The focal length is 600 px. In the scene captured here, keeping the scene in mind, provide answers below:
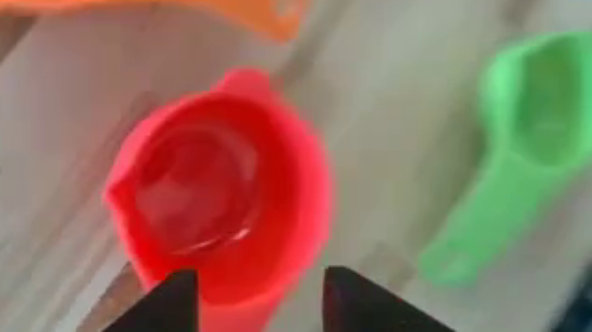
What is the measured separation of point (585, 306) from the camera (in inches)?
14.36

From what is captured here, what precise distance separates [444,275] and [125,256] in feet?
0.500

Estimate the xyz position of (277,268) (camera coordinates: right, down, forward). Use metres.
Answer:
(-0.008, 0.039, 0.231)

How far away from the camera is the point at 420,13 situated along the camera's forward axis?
299 millimetres

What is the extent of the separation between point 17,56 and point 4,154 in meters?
0.038

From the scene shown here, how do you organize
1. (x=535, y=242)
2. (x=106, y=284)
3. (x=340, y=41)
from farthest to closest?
(x=535, y=242) > (x=340, y=41) > (x=106, y=284)

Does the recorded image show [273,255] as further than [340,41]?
No

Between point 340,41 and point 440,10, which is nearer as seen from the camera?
point 340,41

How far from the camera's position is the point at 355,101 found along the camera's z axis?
0.287 metres

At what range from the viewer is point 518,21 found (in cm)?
32.8

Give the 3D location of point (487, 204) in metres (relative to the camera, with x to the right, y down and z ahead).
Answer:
(0.087, 0.018, 0.291)

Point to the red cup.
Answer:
(219, 206)

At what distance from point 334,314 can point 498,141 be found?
20.9 cm

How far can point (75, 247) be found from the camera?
23.3cm

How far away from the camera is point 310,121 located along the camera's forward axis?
0.278 m

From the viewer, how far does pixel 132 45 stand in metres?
0.236

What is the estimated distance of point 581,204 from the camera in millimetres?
364

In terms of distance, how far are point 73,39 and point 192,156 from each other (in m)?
0.065
